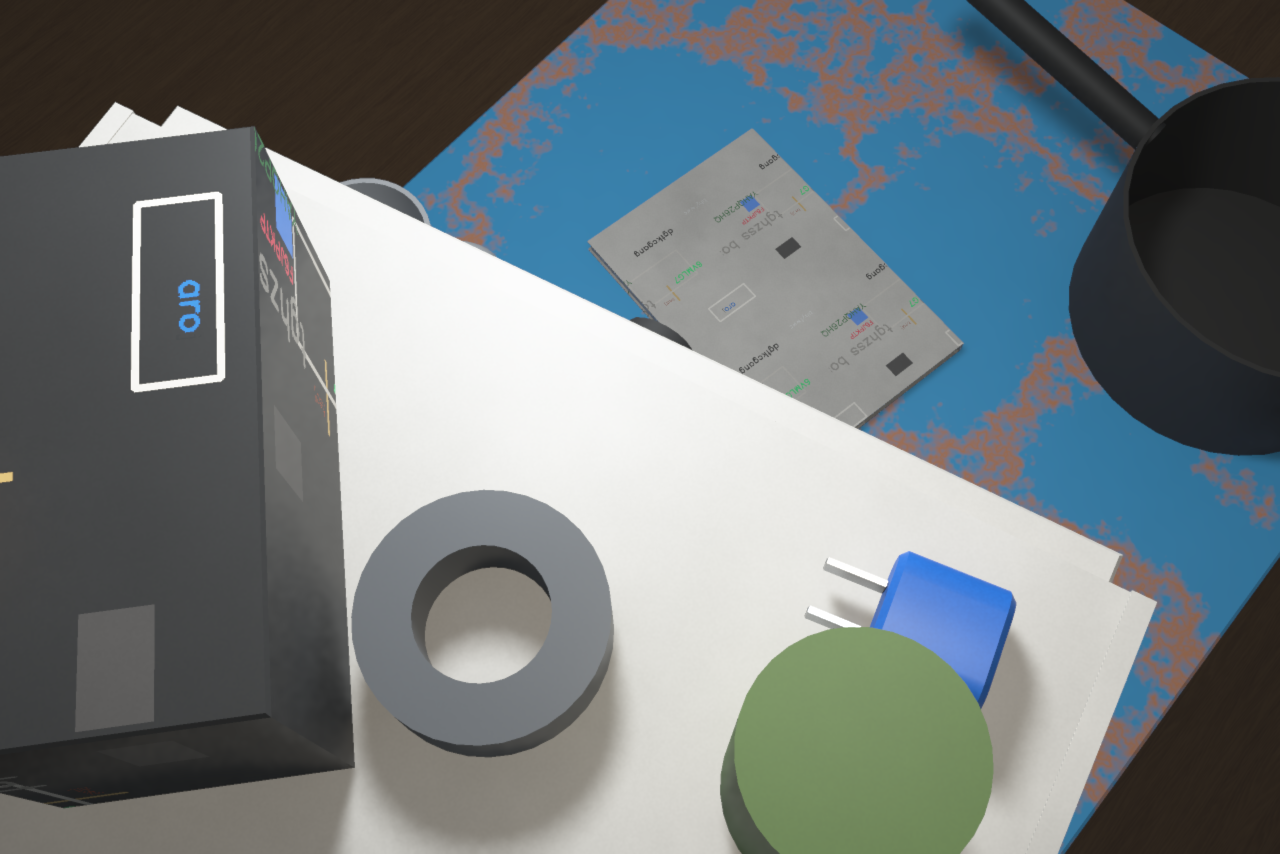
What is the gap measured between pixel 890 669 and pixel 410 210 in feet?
1.952

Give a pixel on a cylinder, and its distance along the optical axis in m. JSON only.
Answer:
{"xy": [857, 751], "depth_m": 0.243}

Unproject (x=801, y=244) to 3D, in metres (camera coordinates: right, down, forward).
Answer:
(0.106, -0.120, 0.848)

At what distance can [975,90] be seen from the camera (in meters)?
0.905

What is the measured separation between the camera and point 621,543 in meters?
0.319

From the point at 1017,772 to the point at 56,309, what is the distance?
0.764ft

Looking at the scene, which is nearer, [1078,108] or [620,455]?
[620,455]

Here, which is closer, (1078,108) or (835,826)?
(835,826)

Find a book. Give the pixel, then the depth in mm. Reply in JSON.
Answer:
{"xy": [775, 285], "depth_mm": 837}

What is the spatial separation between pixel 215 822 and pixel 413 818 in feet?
0.148

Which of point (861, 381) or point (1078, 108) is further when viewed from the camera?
point (1078, 108)

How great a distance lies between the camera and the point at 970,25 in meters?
0.926

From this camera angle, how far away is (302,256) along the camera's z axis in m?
0.315

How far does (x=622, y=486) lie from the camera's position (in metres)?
0.325

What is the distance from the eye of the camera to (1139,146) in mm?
751

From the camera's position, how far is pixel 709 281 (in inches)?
33.03

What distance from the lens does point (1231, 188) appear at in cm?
86.6

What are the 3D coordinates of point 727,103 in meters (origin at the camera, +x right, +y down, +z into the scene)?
(0.061, -0.226, 0.904)

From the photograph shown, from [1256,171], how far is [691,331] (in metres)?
0.385
